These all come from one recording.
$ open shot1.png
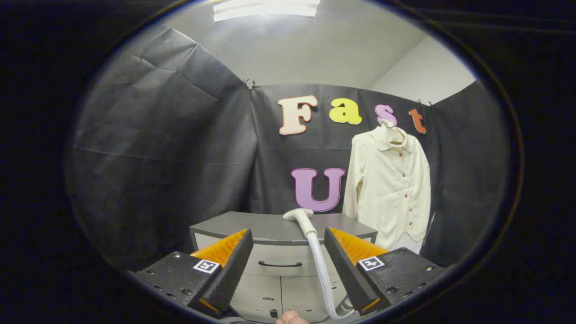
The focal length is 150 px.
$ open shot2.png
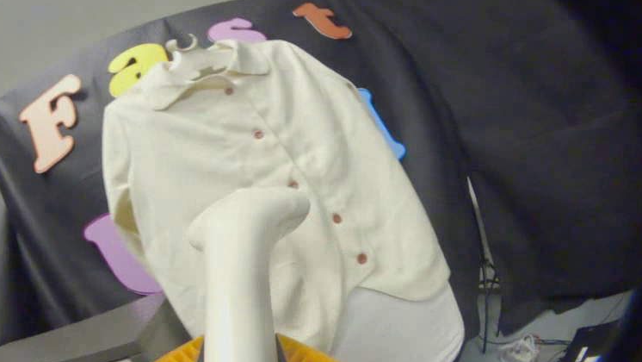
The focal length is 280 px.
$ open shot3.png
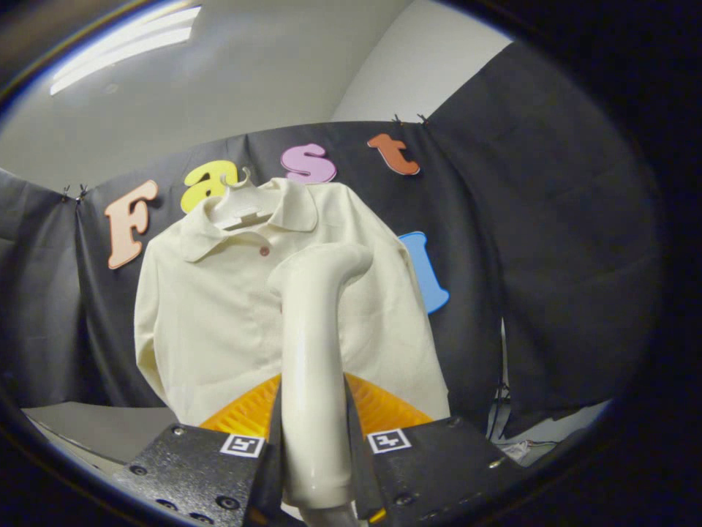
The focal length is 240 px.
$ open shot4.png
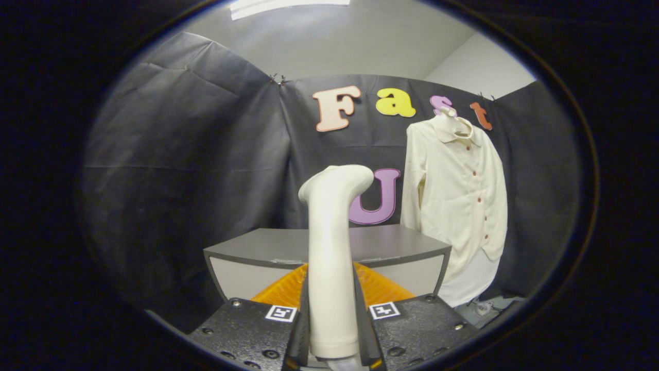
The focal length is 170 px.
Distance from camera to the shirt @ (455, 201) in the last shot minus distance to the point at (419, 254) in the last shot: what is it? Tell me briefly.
Around 0.145 m deeper.
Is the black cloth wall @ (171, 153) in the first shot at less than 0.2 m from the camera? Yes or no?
no
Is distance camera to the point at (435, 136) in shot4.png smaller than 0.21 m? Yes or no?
no
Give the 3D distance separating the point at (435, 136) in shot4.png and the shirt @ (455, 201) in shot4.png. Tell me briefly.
Around 0.238 m.
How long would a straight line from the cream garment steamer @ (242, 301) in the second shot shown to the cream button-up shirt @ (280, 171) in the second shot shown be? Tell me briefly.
Close to 0.293 m.
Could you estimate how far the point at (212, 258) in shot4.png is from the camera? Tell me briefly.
About 0.260 m from the camera.
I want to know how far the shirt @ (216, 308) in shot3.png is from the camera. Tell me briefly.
Approximately 0.280 m.
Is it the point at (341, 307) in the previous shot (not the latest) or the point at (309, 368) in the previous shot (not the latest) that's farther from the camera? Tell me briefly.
The point at (341, 307) in the previous shot (not the latest), it's more distant.
